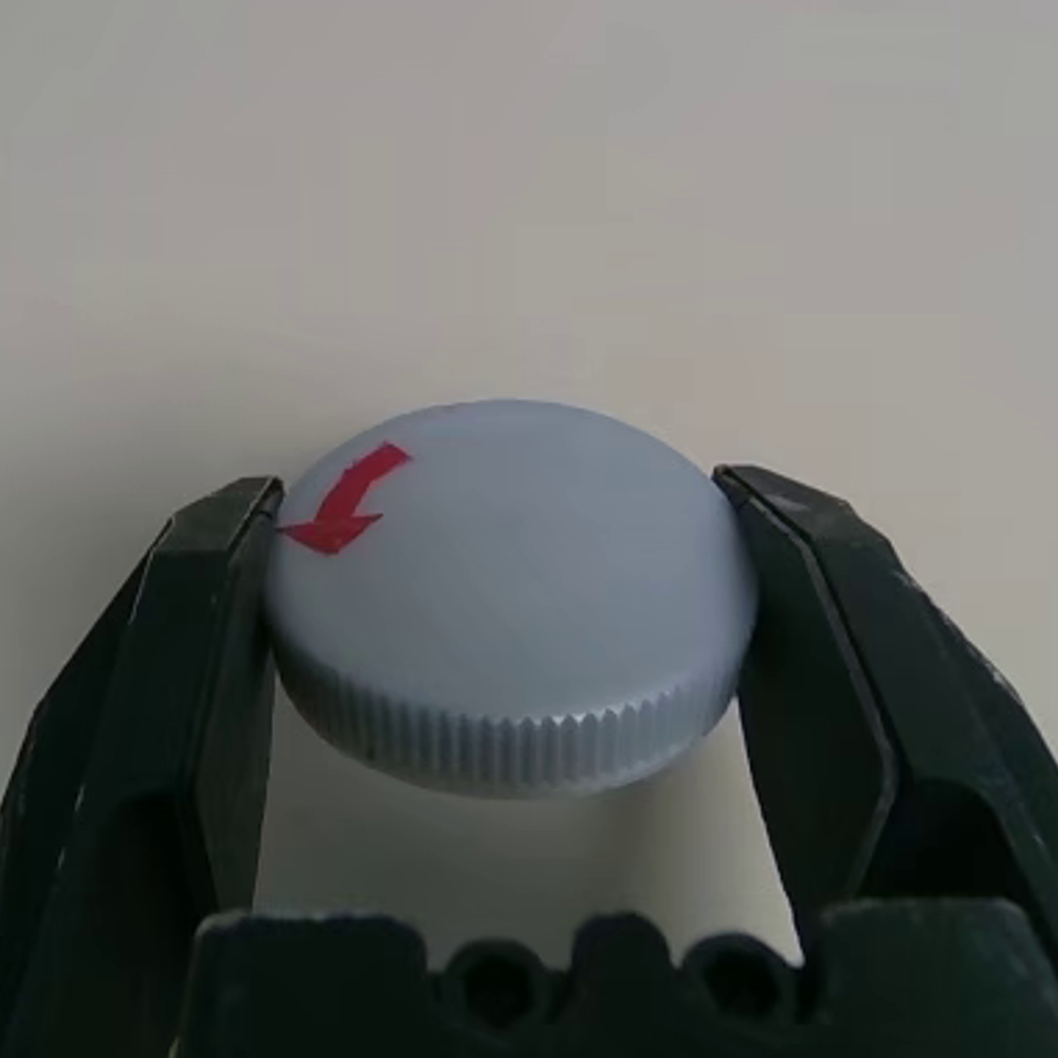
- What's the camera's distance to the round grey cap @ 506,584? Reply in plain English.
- Relative to the camera, the round grey cap @ 506,584 sits at a depth of 103 millimetres.
